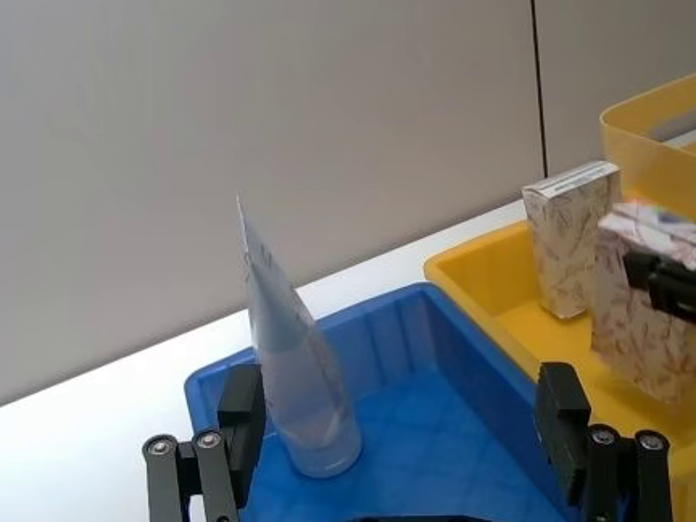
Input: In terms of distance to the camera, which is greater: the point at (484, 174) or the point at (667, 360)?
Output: the point at (484, 174)
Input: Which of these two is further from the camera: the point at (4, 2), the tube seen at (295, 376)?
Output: the point at (4, 2)
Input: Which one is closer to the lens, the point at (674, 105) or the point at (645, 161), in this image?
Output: the point at (645, 161)
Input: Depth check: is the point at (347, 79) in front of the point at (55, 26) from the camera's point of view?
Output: no
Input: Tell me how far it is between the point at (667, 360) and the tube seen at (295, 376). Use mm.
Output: 204 mm
